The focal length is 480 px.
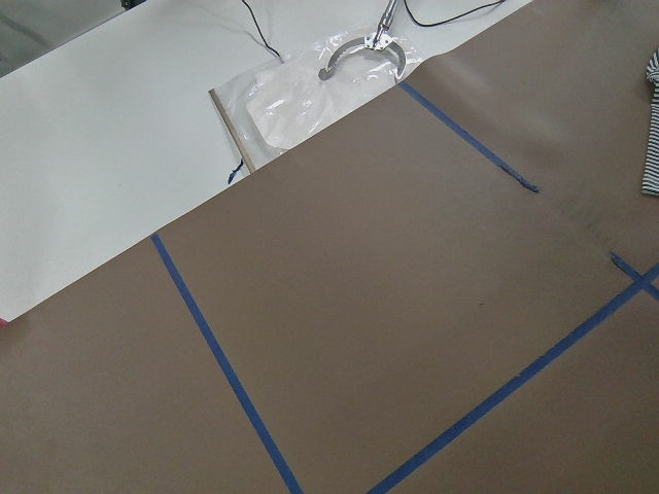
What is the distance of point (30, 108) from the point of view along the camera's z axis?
95.1 centimetres

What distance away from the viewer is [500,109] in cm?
63.1

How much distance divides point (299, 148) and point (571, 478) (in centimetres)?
48.3

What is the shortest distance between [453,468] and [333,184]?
35.1cm

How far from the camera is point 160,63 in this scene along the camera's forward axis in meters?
0.959

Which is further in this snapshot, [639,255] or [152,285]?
[152,285]

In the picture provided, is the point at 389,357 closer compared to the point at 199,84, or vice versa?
the point at 389,357

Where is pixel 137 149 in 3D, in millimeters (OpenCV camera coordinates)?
(-341, -178, 849)

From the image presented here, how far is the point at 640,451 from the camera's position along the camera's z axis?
418 mm

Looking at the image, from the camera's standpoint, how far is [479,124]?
625mm

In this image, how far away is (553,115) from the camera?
24.15 inches

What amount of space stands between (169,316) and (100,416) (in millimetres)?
125

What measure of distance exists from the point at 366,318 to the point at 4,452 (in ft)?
1.345

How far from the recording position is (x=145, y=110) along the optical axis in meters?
0.895

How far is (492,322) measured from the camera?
495 mm

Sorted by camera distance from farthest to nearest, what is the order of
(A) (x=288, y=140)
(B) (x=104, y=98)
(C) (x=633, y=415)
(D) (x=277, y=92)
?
(B) (x=104, y=98) > (D) (x=277, y=92) > (A) (x=288, y=140) > (C) (x=633, y=415)

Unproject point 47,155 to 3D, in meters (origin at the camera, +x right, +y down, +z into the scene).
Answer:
(-0.517, -0.172, 0.876)

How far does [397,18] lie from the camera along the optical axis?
921 mm

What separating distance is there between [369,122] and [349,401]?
14.63 inches

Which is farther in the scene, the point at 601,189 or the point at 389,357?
the point at 601,189

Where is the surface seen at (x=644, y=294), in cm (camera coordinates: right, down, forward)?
(31.9, 4.6, 48.5)

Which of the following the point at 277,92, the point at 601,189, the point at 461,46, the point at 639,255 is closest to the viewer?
the point at 639,255

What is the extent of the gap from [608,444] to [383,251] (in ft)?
0.931
